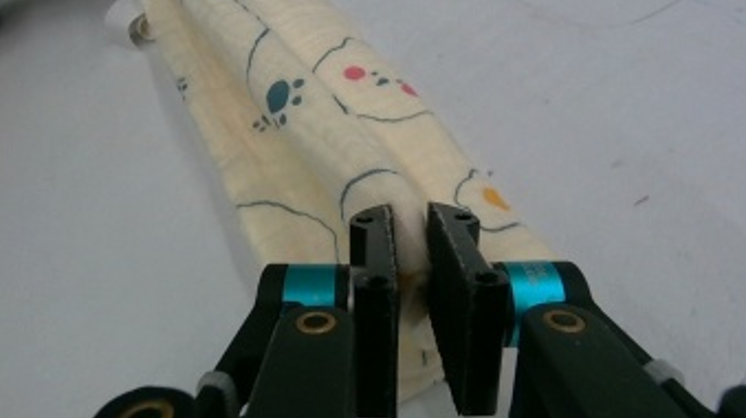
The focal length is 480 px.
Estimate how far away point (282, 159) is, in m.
0.178
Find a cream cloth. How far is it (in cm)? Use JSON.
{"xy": [331, 144], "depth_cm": 14.6}
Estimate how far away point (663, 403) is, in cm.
5.2
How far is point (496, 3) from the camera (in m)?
0.201
